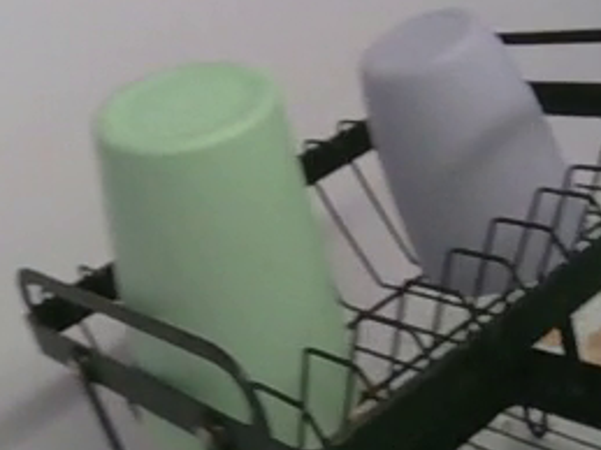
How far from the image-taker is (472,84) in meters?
0.399

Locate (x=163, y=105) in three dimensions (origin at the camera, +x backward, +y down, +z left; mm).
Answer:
(-325, -38, 44)

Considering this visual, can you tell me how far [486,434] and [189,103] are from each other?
0.416 m

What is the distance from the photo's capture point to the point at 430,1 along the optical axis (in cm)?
77.1

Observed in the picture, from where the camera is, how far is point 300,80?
701 millimetres

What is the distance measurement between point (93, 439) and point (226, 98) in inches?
14.78

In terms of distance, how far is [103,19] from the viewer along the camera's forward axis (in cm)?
60.0

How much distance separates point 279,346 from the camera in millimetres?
324

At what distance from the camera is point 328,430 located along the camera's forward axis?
0.336 m

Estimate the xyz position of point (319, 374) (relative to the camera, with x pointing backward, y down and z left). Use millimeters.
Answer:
(-331, 50, -6)

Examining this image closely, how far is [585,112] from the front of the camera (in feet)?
1.618

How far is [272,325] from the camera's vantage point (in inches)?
12.63

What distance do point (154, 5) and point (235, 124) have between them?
1.111 ft

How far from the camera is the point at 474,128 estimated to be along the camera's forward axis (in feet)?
1.321

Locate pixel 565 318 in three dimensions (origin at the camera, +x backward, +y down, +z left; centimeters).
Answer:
(-33.3, 3.1, -8.7)

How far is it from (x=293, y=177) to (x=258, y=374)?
65 mm
